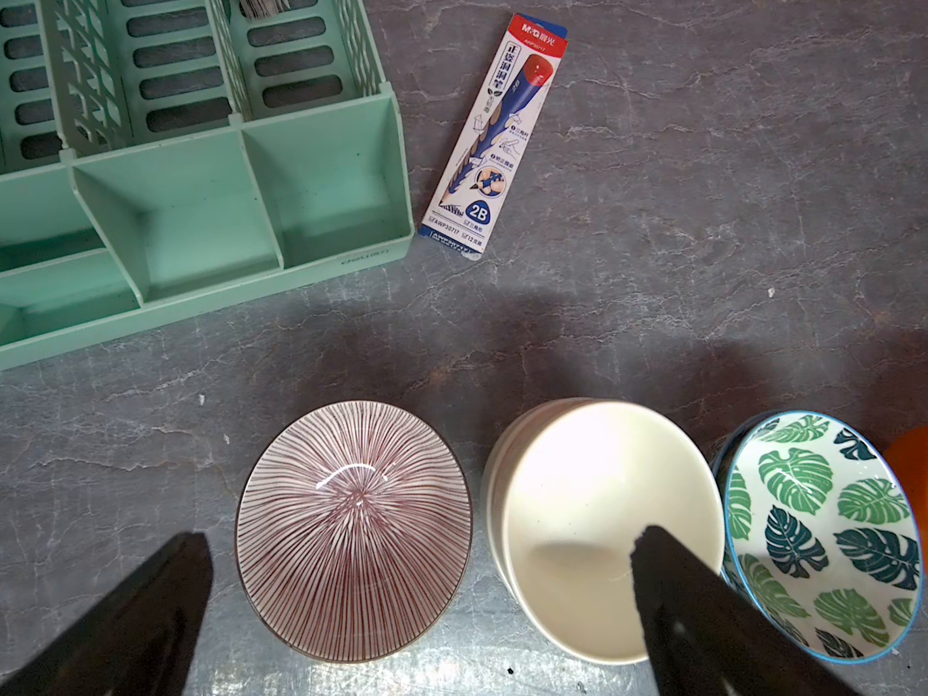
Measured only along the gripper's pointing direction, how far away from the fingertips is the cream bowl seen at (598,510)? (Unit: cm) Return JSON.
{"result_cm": 12.0}
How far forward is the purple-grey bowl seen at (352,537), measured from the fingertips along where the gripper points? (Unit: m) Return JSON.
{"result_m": 0.106}
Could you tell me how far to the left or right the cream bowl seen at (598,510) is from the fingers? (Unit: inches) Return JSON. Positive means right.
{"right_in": 4.2}
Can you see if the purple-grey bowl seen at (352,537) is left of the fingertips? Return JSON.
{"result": true}
